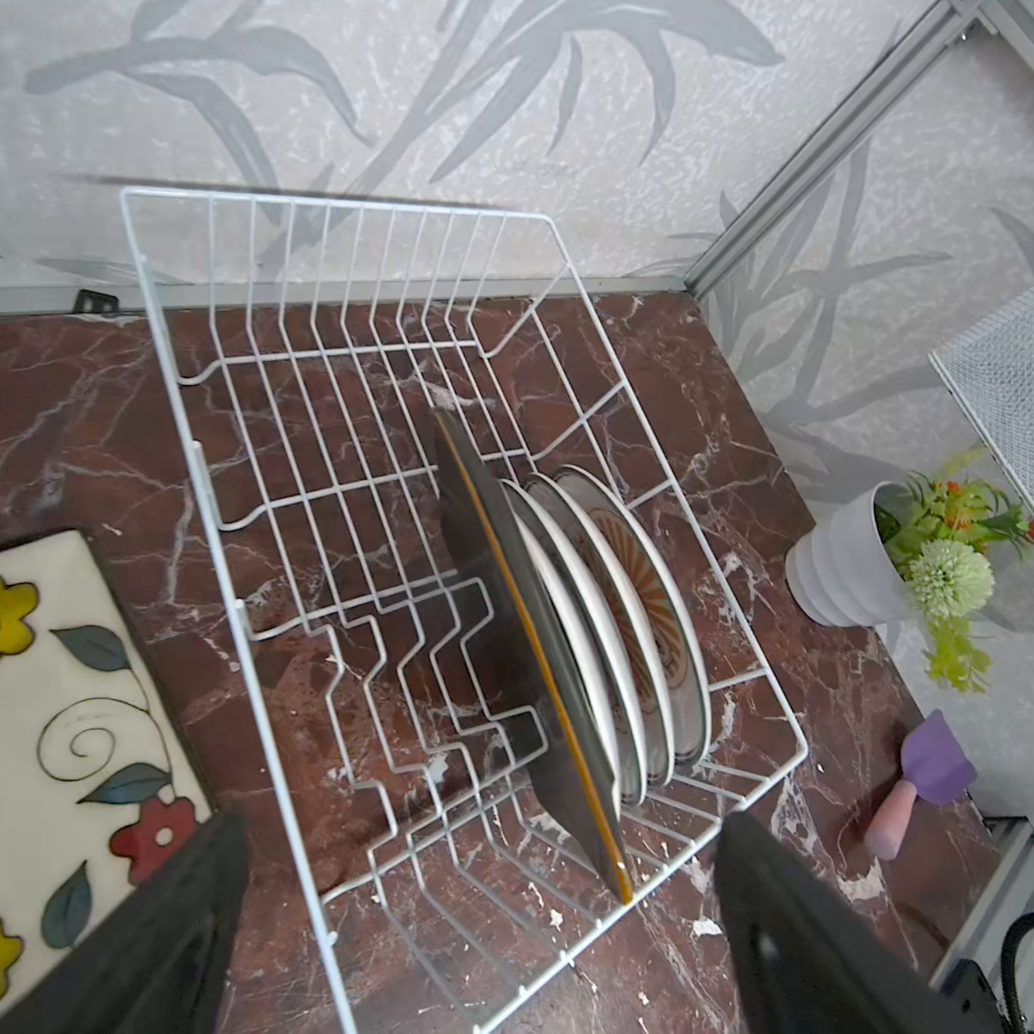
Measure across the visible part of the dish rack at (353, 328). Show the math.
Actual span ≈ 56.5 cm
Edge pixels: (380, 202), (588, 945)
Apparent span = √((588 − 380)² + (945 − 202)²) = 772 px
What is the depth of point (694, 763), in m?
0.331
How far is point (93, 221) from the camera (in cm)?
40.8
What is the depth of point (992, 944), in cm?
56.0
